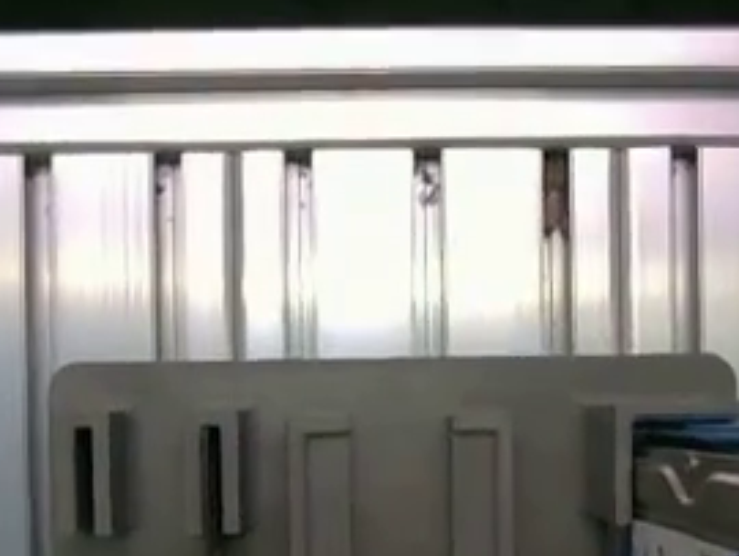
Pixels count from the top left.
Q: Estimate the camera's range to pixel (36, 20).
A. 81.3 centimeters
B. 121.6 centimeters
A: B
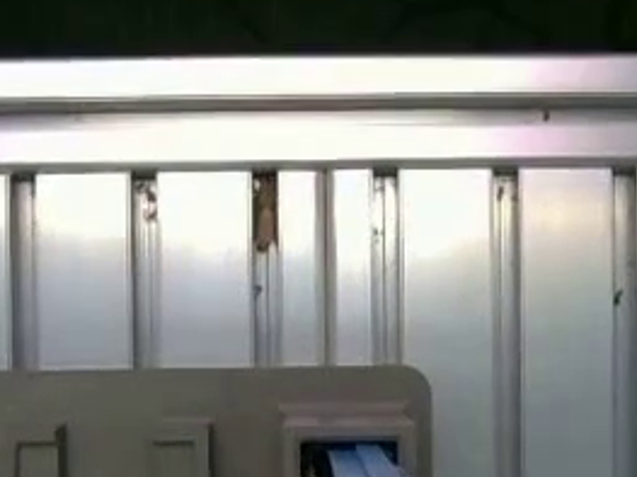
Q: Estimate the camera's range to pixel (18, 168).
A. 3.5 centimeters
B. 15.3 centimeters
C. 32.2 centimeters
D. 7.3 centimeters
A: C
